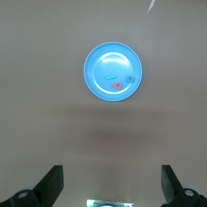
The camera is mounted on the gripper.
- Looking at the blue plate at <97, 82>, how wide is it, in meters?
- 0.200 meters
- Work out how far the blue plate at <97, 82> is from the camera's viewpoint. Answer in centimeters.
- 58.6 centimeters
